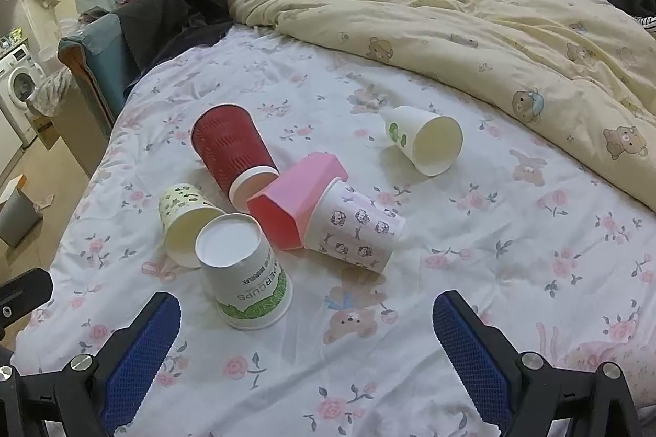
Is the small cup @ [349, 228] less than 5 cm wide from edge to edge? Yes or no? No
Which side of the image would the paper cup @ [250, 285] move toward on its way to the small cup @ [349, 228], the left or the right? Right
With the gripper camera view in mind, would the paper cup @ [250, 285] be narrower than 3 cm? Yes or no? No
